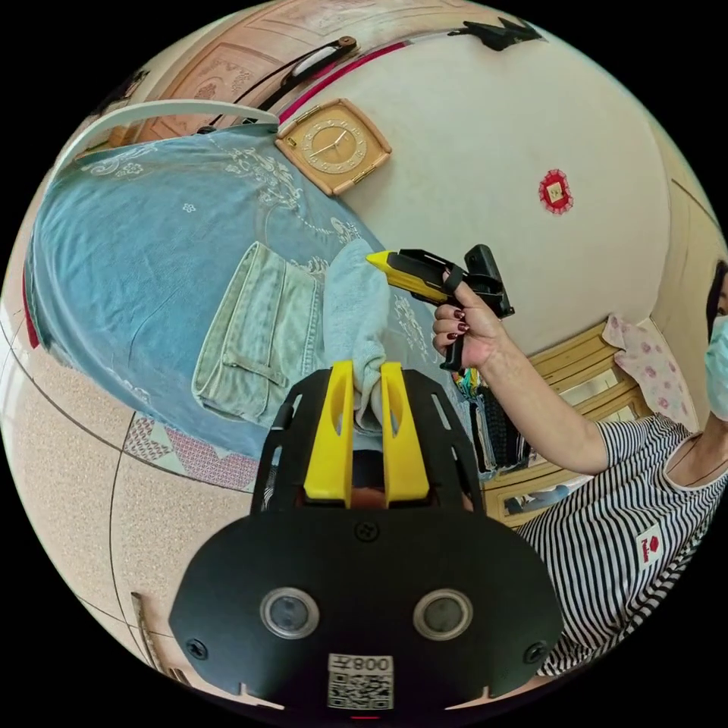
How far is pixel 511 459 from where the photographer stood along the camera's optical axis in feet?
2.688

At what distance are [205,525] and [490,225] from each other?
1.762 metres

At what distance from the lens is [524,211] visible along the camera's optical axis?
2.484 ft

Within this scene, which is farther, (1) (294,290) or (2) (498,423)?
(2) (498,423)

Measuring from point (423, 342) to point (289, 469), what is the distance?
900 millimetres

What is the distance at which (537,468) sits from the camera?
1.340 m

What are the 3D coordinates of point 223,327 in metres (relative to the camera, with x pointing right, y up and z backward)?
(-0.158, 0.047, -0.201)

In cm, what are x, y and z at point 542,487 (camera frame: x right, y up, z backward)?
(145.2, -96.3, -123.2)

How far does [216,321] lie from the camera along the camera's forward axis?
19.6cm

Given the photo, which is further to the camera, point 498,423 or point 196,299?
point 498,423

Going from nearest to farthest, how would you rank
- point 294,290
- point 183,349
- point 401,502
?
point 401,502, point 183,349, point 294,290

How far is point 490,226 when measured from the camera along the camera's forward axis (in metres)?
0.867

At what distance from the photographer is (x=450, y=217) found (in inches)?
33.73

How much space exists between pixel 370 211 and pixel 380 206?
2.14 inches

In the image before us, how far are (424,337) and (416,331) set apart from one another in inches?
3.23

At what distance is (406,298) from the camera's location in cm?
93.7

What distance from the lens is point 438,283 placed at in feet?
0.742

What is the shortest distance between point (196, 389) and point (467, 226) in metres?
1.259

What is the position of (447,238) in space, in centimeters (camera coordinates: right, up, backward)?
(42.9, 69.9, -95.2)

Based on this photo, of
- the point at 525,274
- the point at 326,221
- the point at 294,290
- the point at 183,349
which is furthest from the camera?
the point at 525,274

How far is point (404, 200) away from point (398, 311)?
58.0cm

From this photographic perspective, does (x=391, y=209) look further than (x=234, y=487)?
Yes

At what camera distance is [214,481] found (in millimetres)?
534
